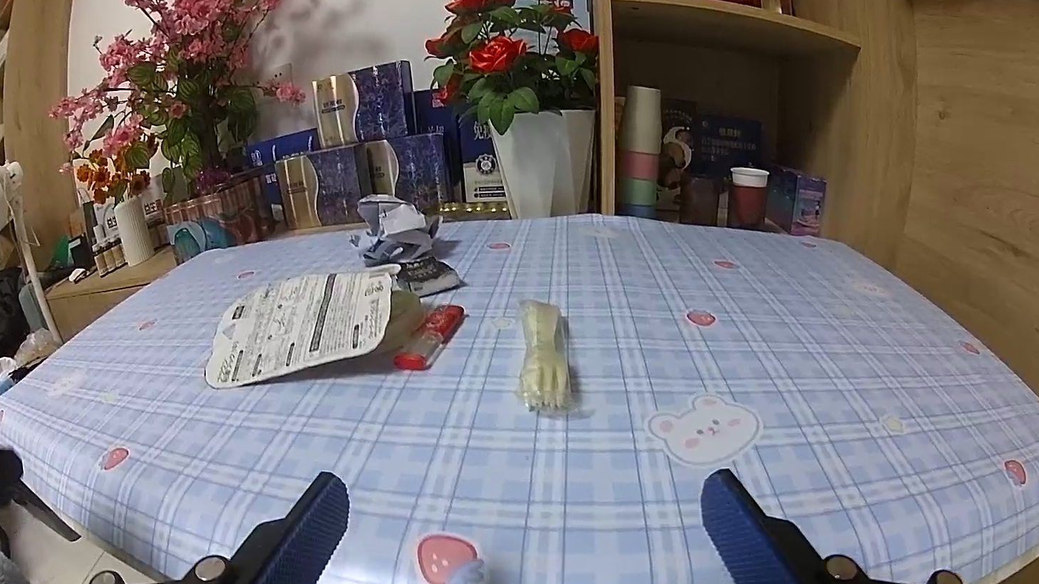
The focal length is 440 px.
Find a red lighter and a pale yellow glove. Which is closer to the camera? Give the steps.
Red lighter: at (429, 337), depth ≈ 31.4 cm
Pale yellow glove: at (544, 357), depth ≈ 26.2 cm
Depths: 26.2 < 31.4
Closer to the camera: pale yellow glove
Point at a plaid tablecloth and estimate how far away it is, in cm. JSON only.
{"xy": [598, 468], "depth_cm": 20.7}
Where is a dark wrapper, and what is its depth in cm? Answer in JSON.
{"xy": [429, 275], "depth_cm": 40.6}
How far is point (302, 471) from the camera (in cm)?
20.7
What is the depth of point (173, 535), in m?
0.164
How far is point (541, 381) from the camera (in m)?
0.245
